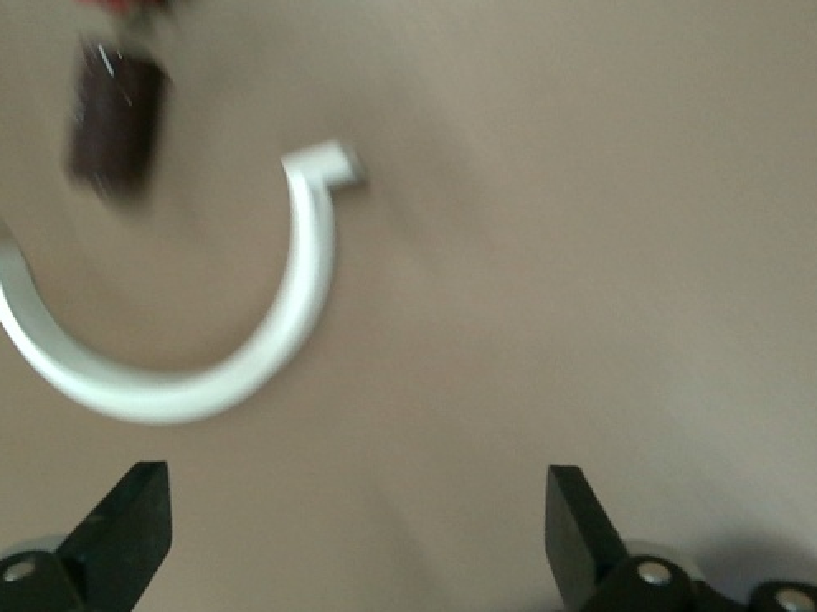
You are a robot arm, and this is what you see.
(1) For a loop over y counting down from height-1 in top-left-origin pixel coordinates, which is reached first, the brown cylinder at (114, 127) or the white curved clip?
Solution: the white curved clip
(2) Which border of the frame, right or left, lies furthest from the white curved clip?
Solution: right
